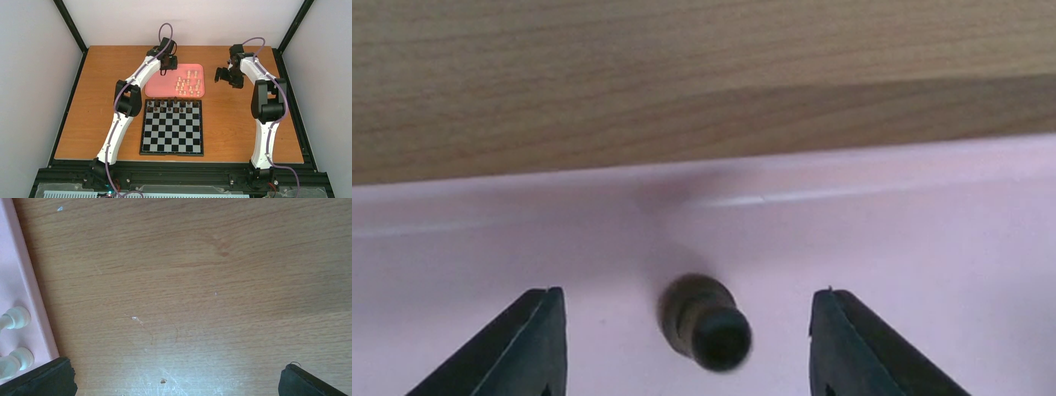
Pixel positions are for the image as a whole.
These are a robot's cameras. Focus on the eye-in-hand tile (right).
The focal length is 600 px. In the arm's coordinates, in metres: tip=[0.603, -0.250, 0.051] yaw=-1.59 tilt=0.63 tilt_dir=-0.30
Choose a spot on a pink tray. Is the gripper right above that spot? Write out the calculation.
Pink tray: at (995, 247)
Going straight down, the gripper lands at: (685, 320)
Offset right in the picture ≈ 0.078 m
Offset up in the picture ≈ 0.010 m
Picture right, in the arm's axes = (cos(yaw), sin(yaw)) = (cos(-1.59), sin(-1.59)) = (-0.019, -1.000)
Picture up, in the arm's axes = (-sin(yaw), cos(yaw)) = (1.000, -0.019)
Move = offset right * picture right + offset up * picture up = 0.078 * (-0.019, -1.000) + 0.010 * (1.000, -0.019) = (0.009, -0.078) m
New position = tip + move = (0.603, -0.250) + (0.009, -0.078) = (0.612, -0.328) m
Length of the move = sqrt(0.009^2 + (-0.078)^2) = 0.079 m
Lined up (within 0.02 m)? 0.079 >= 0.02, so no
